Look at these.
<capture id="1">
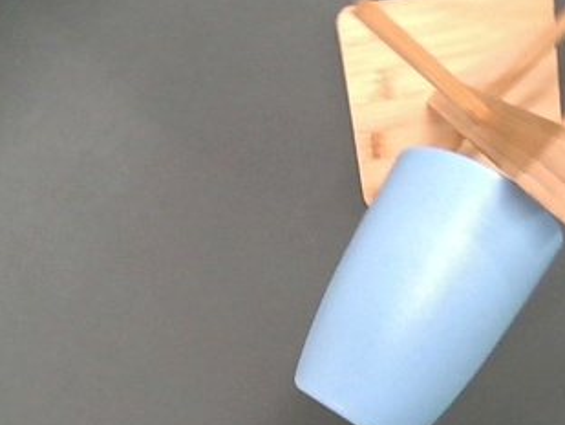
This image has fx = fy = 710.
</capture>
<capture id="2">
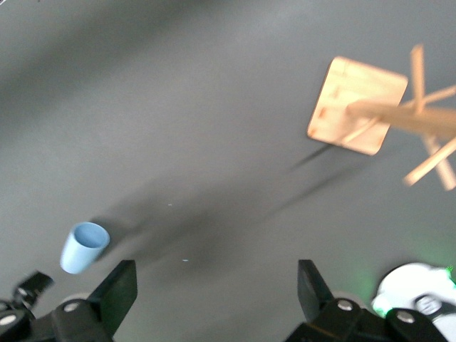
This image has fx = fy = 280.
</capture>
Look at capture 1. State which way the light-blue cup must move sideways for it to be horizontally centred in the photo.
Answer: left
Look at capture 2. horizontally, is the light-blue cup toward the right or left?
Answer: left
